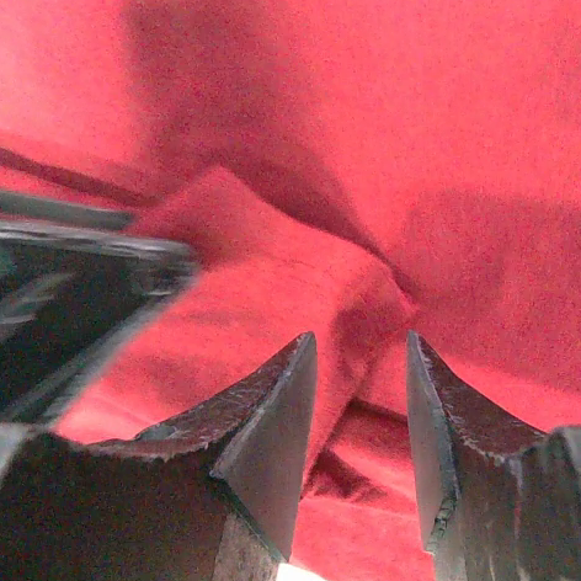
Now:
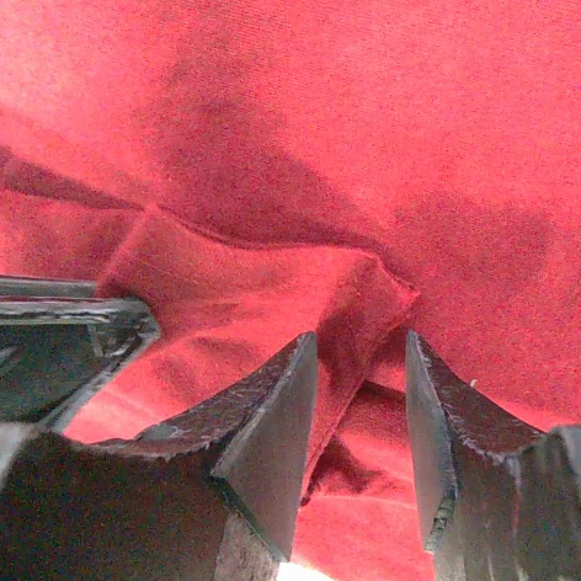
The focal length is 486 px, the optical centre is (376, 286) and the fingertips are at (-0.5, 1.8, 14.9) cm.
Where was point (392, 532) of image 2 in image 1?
[376, 535]
